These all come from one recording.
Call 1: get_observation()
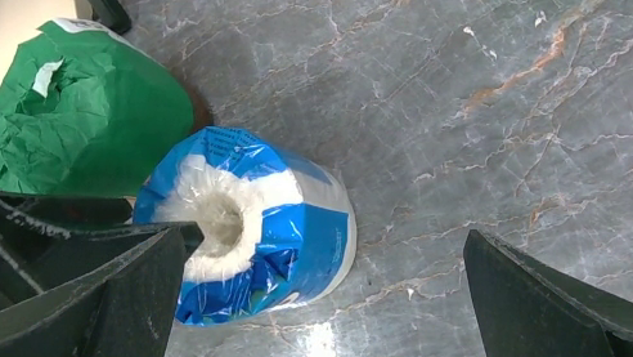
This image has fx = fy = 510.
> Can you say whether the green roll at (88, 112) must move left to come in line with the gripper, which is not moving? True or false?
False
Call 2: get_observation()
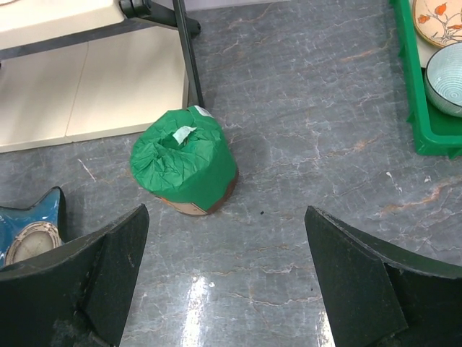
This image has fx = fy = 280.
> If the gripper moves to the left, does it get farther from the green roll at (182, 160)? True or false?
False
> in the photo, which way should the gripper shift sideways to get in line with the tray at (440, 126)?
Right
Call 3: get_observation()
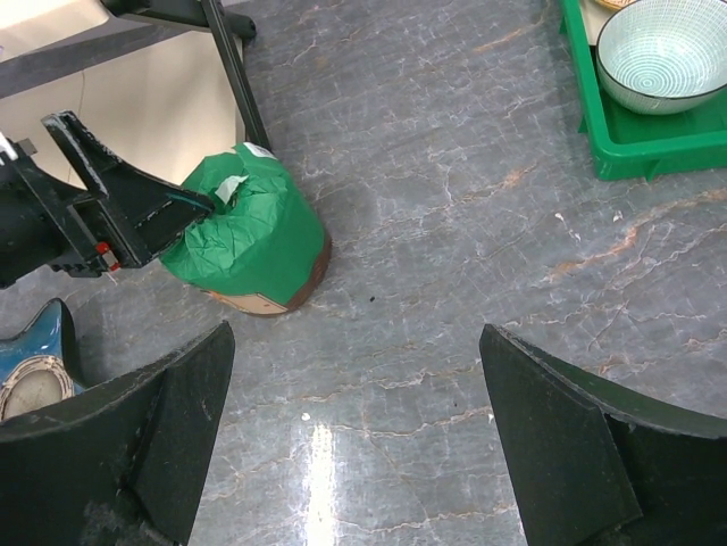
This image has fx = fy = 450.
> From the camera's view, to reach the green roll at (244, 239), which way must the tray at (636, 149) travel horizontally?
Left
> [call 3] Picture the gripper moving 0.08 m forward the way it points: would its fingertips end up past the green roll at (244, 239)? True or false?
False
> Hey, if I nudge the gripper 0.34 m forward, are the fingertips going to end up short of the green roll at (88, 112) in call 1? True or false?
False
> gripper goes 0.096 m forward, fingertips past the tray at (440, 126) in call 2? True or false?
False
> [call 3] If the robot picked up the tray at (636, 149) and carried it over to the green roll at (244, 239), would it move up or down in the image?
Down
